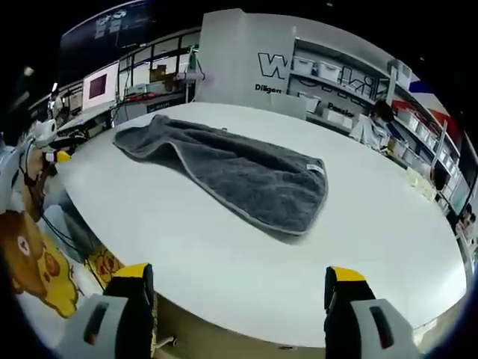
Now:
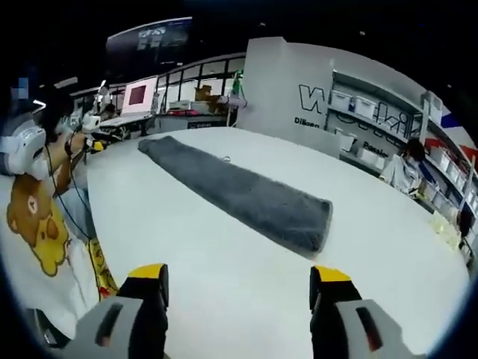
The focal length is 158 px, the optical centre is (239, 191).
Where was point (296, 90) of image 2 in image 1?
[256, 58]
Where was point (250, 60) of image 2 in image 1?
[206, 33]
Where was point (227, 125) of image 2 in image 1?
[186, 101]
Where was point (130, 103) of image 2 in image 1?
[90, 97]
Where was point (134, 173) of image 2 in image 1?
[120, 169]
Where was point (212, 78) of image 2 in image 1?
[165, 57]
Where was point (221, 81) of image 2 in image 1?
[175, 58]
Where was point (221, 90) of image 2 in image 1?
[175, 67]
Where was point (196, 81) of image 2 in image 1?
[147, 63]
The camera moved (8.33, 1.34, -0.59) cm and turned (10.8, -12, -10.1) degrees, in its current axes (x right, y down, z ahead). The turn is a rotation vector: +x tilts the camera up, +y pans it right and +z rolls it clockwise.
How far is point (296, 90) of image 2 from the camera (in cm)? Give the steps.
In image 1: (256, 58)
Lens distortion: too large to triangulate
Estimated depth ≈ 229.9 cm
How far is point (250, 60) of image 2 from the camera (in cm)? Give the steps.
In image 1: (206, 33)
Lens distortion: too large to triangulate
Estimated depth ≈ 236.3 cm
